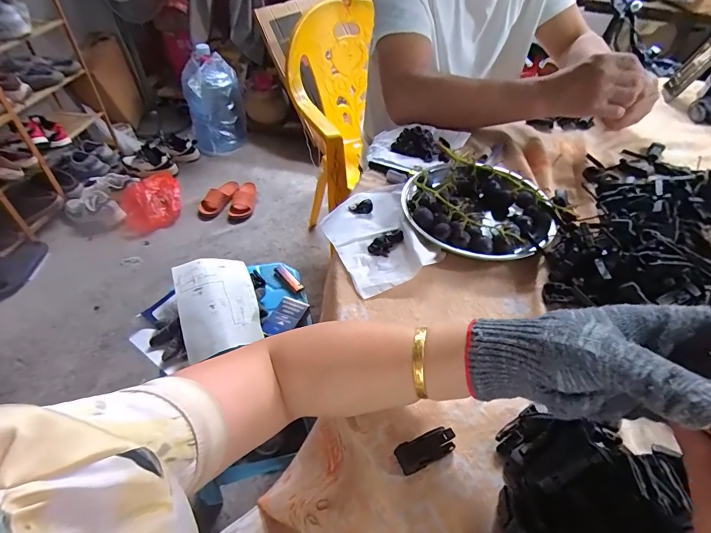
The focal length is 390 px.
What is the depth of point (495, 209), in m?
0.460
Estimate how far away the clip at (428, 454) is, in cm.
30.6
